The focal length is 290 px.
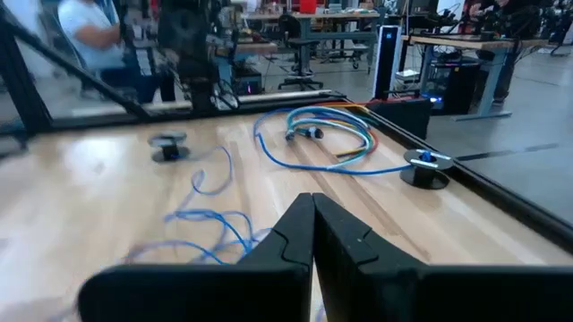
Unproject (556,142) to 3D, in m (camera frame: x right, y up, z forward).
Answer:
(2.268, 0.131, 2.390)

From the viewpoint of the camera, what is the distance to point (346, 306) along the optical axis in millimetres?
66

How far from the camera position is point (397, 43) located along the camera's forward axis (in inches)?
88.08

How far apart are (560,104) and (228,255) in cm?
439.2

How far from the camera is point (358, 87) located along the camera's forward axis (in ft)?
12.70

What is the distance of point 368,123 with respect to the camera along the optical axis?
0.65m

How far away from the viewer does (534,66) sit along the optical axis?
4.83m

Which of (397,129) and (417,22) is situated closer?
(397,129)

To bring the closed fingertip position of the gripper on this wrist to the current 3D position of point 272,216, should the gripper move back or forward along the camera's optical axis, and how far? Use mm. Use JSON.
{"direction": "forward", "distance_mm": 256}

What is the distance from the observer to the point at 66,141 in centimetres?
60.3

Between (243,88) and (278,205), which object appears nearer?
(278,205)

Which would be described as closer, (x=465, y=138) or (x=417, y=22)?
(x=465, y=138)

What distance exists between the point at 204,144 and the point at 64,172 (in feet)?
0.78

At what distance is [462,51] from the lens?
3236 millimetres

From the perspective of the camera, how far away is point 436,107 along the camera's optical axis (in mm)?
3119

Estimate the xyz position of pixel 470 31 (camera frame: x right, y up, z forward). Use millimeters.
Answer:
(2089, 1430, 3224)

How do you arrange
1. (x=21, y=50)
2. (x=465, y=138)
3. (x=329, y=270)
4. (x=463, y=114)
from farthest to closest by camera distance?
(x=463, y=114) > (x=465, y=138) > (x=21, y=50) > (x=329, y=270)

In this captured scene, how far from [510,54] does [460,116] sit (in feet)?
2.41

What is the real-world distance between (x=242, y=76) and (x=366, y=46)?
10.305ft

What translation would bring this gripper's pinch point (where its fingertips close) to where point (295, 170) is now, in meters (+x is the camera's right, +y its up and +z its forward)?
(0.005, -0.001, 0.360)

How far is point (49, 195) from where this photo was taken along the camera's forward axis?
0.42 metres

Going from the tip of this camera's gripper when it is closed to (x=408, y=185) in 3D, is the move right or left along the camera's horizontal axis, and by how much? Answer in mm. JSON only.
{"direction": "right", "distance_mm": 169}

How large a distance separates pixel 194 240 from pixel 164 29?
33.9cm

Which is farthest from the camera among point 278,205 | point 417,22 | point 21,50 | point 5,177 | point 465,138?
point 417,22

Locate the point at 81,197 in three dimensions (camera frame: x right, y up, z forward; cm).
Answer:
(-29.4, -5.6, 41.2)

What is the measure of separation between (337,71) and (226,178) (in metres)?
4.79

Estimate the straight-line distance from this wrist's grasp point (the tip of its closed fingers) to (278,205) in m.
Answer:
0.28
